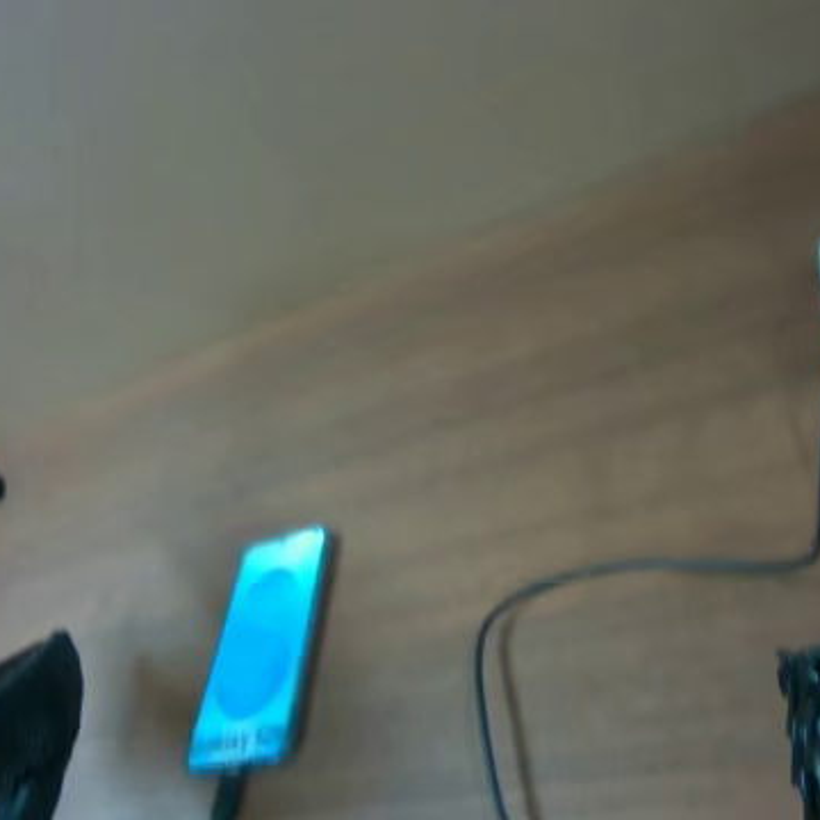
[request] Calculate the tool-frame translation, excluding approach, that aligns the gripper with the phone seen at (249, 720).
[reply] 10.2cm left and 24.5cm down
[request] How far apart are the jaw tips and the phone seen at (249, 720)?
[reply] 34.2cm
